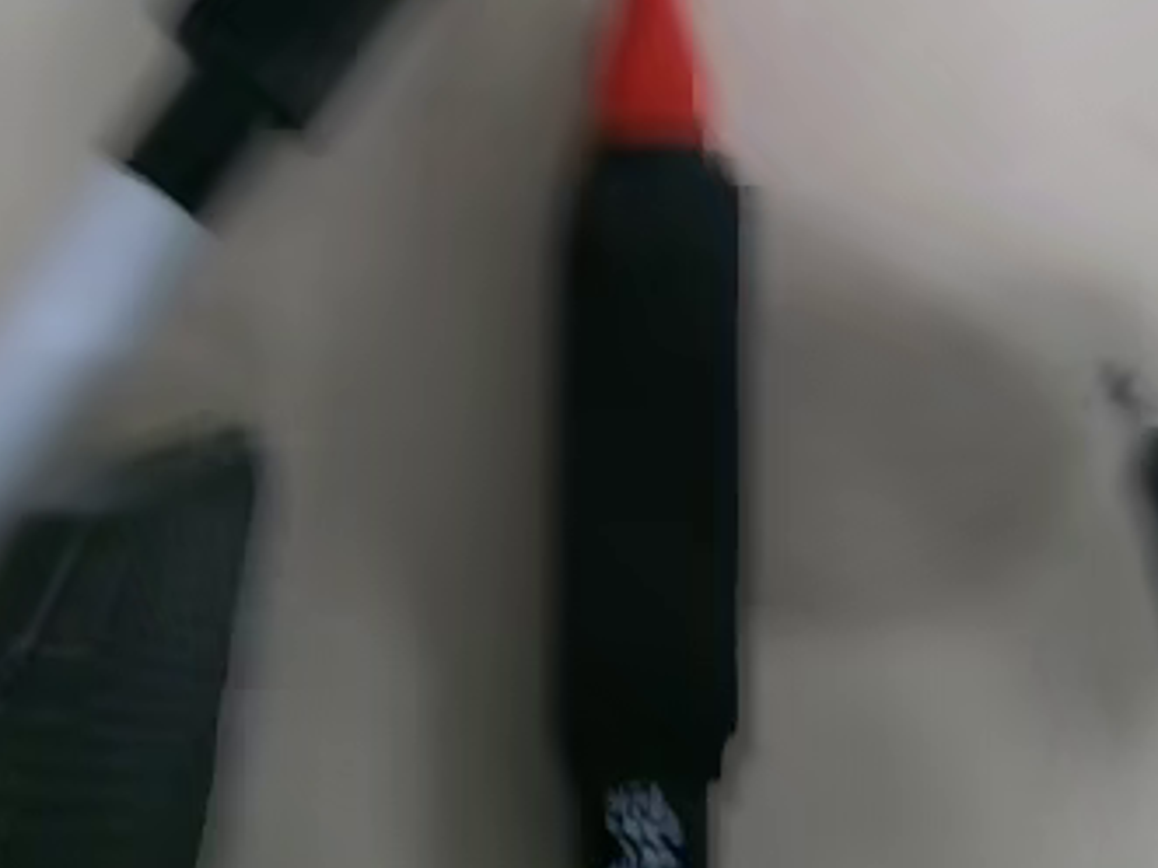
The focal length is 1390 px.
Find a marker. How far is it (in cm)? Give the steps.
Position in the image: (655, 239)
Edges: (560, 501), (739, 504)
Size in pixels = sqrt((739 - 560)**2 + (504 - 501)**2) = 179 px
Actual size ~ 1.3 cm
Depth = focal length * actual size / size in pixels = 1390 * 1.3 / 179 = 10.1 cm
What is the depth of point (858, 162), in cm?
11.8
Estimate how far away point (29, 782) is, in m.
0.062
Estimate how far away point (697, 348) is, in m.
0.103
